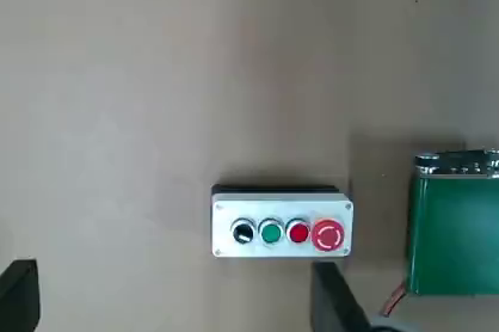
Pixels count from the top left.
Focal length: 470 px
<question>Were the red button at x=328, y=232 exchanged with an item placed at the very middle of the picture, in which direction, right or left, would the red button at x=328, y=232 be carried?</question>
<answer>left</answer>
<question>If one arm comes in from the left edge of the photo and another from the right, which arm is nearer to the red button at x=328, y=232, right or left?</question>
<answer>right</answer>
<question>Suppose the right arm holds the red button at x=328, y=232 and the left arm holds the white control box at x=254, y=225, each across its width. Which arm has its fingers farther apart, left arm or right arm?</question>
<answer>left arm</answer>
